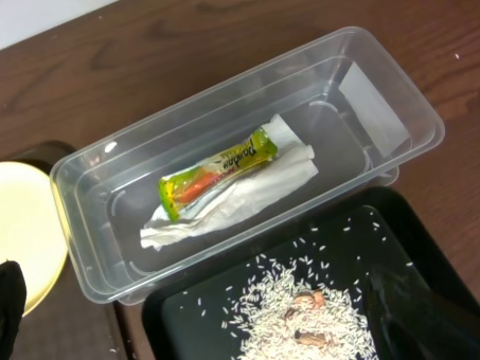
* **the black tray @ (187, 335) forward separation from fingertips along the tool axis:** 16.8 centimeters
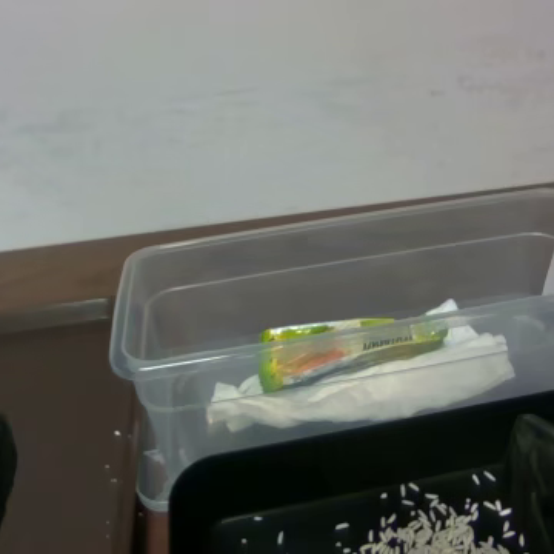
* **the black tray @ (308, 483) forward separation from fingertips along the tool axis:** 12.7 centimeters
